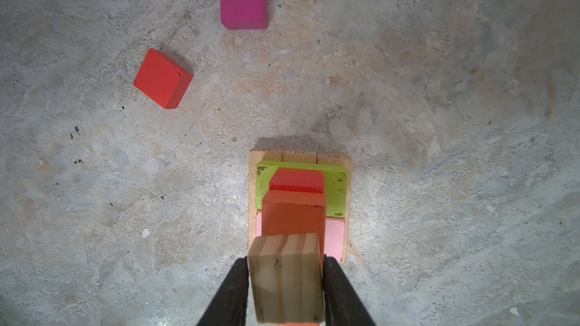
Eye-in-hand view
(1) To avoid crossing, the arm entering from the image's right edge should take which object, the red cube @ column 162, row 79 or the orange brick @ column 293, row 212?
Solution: The orange brick
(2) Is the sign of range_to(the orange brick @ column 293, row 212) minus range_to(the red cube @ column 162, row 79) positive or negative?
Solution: Negative
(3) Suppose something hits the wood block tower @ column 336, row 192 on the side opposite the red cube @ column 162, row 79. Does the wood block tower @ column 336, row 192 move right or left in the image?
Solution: Left
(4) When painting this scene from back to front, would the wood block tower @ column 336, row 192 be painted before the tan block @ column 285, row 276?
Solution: Yes
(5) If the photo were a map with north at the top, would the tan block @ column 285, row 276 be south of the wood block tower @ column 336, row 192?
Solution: Yes
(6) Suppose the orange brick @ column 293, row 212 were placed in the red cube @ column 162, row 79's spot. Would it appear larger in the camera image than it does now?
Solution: No
